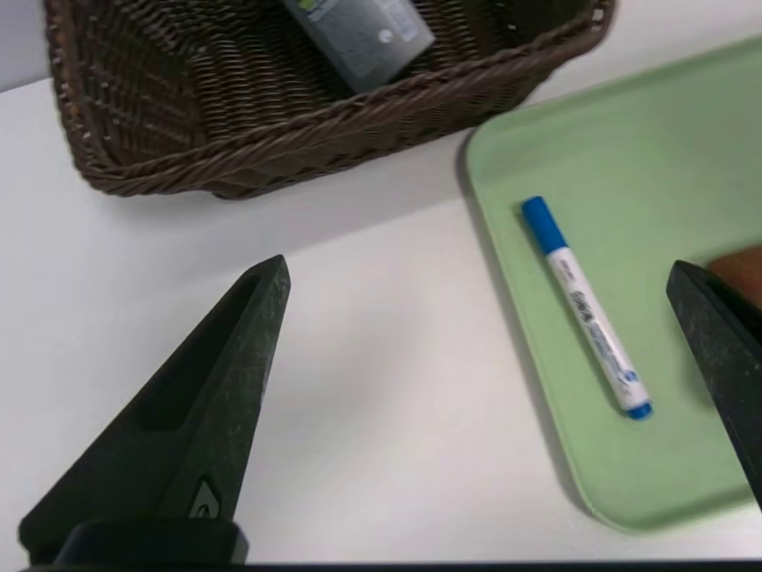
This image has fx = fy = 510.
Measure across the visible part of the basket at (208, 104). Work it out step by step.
True size ~ 26.4 cm
Opposite edges: (57, 99), (524, 99)
Size in the image = 524 - 57 = 467 px
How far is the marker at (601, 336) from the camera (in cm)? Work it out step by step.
True size ~ 14.4 cm
Opposite edges: (531, 198), (643, 418)
Size in the image = sqrt((643 - 531)**2 + (418 - 198)**2) = 247 px
Distance = focal length * true size / size in the image = 510 * 14.4 / 247 = 29.7 cm
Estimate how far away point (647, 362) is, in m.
0.30
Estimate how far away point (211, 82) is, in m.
0.37
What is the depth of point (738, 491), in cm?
27.7
